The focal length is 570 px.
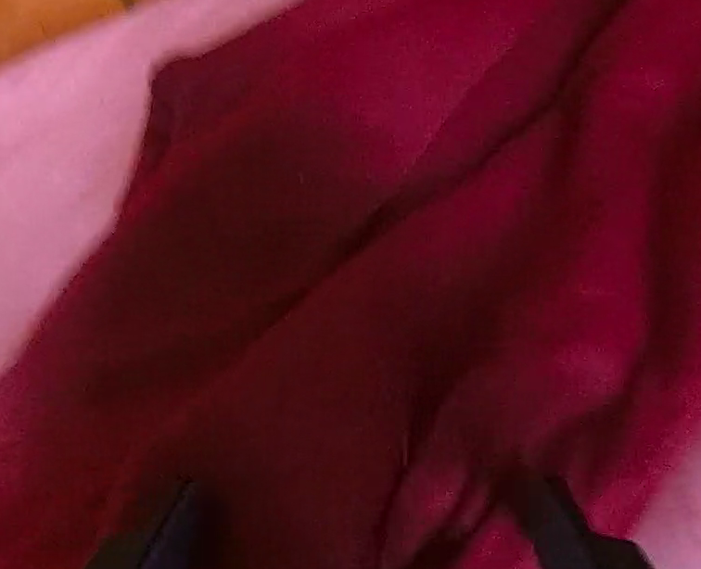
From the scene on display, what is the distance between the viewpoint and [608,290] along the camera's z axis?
129 mm

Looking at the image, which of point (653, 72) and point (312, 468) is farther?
point (653, 72)

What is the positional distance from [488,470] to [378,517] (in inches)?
1.01

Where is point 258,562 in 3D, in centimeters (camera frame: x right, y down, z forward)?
(-1.9, 5.6, 10.6)

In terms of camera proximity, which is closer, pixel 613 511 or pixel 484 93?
pixel 613 511

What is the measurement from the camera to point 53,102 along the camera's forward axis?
44.5cm

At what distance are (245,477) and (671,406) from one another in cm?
9.7

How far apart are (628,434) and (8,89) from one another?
0.646 metres

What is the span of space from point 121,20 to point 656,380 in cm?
55.3

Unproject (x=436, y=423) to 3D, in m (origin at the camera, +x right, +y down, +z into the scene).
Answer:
(0.019, 0.031, 0.122)

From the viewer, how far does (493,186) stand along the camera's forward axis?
155 millimetres

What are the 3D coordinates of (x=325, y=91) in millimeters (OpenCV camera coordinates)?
(-8, -65, 186)

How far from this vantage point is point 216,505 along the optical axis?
0.373 feet

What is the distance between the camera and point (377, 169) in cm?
17.0

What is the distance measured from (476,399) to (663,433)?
4.4 cm

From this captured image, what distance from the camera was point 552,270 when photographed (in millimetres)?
137

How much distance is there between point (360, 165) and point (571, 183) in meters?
0.063

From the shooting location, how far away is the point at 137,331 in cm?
15.8

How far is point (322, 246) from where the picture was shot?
0.163m

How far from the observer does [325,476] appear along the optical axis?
0.379 feet
